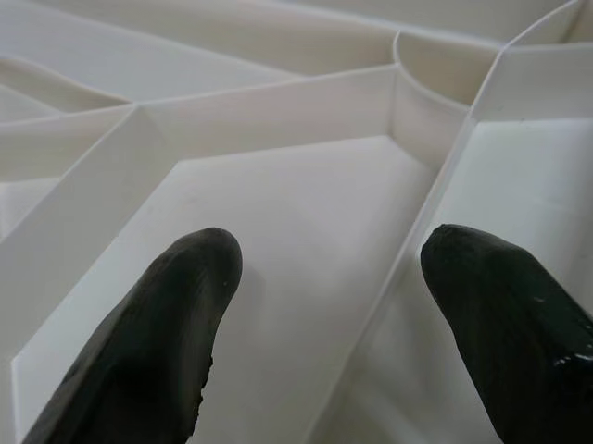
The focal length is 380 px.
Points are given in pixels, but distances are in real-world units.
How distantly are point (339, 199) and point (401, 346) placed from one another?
65 mm

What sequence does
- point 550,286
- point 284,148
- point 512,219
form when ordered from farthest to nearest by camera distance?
1. point 284,148
2. point 512,219
3. point 550,286

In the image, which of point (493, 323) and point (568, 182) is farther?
point (568, 182)

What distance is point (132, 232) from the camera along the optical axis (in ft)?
0.537

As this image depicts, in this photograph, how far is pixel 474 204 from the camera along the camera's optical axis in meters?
0.127

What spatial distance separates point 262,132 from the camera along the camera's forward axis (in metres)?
0.166

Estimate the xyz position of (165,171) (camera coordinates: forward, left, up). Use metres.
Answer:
(0.178, 0.066, 0.024)

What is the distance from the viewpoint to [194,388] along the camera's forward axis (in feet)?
0.231

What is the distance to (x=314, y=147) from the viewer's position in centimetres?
16.7

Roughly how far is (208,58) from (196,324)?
0.575ft

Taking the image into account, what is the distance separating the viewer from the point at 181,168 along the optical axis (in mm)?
180

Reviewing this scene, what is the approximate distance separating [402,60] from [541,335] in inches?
5.14

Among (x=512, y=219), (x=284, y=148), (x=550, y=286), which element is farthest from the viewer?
(x=284, y=148)

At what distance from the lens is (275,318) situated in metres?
0.119

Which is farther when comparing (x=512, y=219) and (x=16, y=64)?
(x=16, y=64)

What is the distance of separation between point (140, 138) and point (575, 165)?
0.561 ft

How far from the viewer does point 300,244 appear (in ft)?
0.457

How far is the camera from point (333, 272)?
0.128 meters

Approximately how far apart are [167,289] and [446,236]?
2.48 inches

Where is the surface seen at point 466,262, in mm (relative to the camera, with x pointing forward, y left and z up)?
(78, -34, -9)

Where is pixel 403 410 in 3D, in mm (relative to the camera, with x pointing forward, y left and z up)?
(93, -25, -47)

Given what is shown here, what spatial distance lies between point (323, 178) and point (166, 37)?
0.142 metres

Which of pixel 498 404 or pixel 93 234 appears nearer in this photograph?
pixel 498 404
